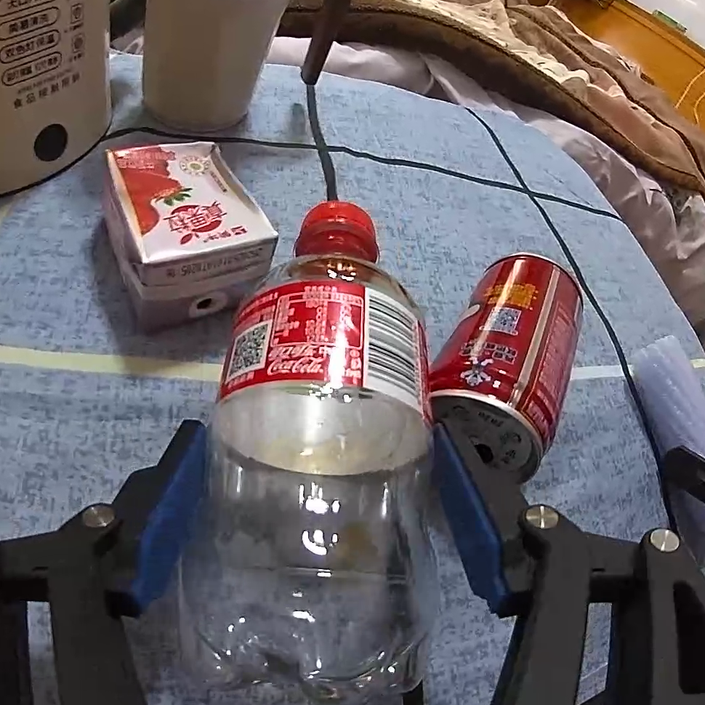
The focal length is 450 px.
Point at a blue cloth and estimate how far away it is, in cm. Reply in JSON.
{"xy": [19, 440], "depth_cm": 11.9}
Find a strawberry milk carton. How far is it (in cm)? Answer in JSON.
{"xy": [192, 243], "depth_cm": 14.4}
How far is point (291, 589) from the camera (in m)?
0.077
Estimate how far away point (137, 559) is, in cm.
6.4
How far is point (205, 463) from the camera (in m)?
0.103
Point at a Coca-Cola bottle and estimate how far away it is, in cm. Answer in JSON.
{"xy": [306, 570], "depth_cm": 7.9}
